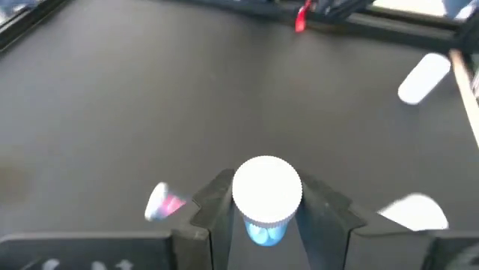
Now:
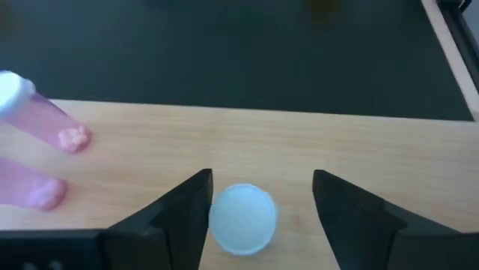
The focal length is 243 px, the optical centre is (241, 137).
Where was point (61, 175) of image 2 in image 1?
out of view
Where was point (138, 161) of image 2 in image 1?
out of view
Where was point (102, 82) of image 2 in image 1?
out of view
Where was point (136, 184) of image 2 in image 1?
out of view
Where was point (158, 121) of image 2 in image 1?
out of view
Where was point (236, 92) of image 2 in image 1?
out of view
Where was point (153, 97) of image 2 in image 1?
out of view
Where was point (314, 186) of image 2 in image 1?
on the gripper
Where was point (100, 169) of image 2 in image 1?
out of view
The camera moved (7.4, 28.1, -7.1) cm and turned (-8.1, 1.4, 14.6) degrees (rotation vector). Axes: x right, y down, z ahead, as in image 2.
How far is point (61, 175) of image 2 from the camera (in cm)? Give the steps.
Same point in image 1: out of view, so can't triangulate
Depth ~ 17.1 cm
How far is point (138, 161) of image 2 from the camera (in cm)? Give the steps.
Same point in image 1: out of view, so can't triangulate
Depth ~ 16.7 cm
